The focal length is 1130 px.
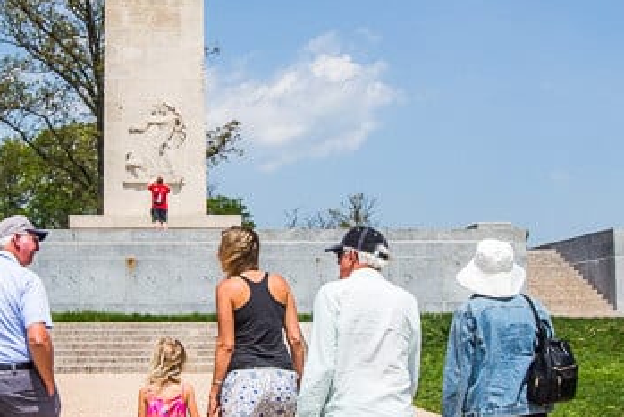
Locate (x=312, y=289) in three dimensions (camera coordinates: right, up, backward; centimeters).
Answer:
(-2, -167, -2354)

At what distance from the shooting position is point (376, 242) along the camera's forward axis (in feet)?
17.2

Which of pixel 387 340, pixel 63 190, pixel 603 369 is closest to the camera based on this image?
pixel 387 340

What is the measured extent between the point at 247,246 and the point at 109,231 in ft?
57.7

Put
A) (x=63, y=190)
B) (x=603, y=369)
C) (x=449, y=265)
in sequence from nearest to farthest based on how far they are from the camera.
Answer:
1. (x=603, y=369)
2. (x=449, y=265)
3. (x=63, y=190)

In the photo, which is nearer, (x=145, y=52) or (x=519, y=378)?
(x=519, y=378)

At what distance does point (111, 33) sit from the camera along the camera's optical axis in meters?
25.9

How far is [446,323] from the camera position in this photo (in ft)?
69.7

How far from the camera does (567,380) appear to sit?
5344mm

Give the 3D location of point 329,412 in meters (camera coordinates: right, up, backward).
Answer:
(0.07, -0.89, -4.95)

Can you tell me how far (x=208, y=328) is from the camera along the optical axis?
20.0 meters

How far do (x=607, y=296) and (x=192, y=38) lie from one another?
10757mm

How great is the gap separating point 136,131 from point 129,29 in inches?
94.4

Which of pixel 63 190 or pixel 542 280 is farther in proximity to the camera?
pixel 63 190

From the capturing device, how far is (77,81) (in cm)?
3848

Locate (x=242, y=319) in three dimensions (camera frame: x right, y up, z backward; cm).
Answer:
(-36, -58, -586)

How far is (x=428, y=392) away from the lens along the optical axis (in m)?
14.2

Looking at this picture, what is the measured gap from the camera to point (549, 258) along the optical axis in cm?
2767

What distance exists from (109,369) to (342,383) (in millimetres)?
12964

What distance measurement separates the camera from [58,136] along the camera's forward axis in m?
39.3

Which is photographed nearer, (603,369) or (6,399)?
(6,399)

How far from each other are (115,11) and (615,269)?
1239 cm

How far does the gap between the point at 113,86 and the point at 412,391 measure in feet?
70.6
